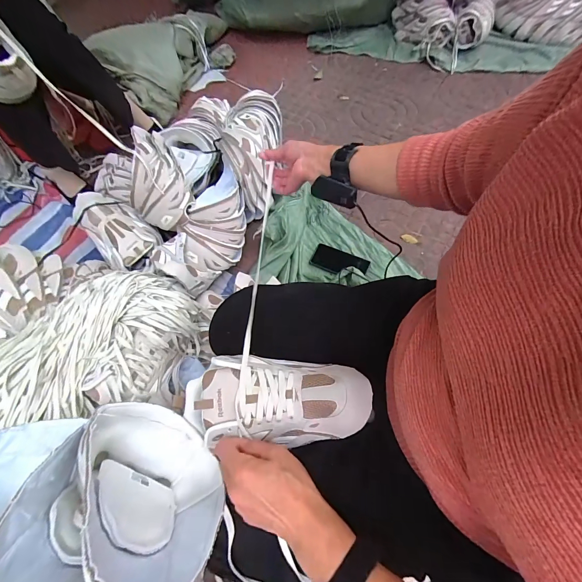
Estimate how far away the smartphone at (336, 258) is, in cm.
93.4
